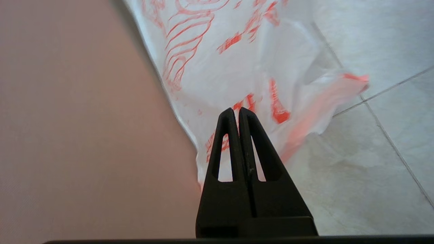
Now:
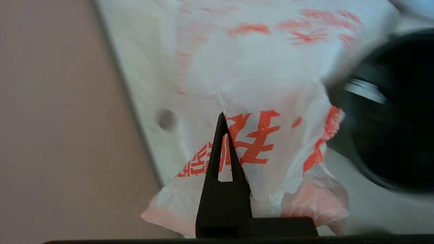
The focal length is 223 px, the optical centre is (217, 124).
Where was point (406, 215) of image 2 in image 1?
out of view
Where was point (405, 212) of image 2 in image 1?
out of view
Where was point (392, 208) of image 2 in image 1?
out of view
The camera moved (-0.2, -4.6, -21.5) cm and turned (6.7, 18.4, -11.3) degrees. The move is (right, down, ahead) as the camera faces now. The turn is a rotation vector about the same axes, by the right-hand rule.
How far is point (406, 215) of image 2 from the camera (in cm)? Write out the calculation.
Same point in image 1: out of view, so can't triangulate
Depth by eye ≈ 60.7 cm
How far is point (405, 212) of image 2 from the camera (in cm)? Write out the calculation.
Same point in image 1: out of view, so can't triangulate
Depth by eye ≈ 60.7 cm
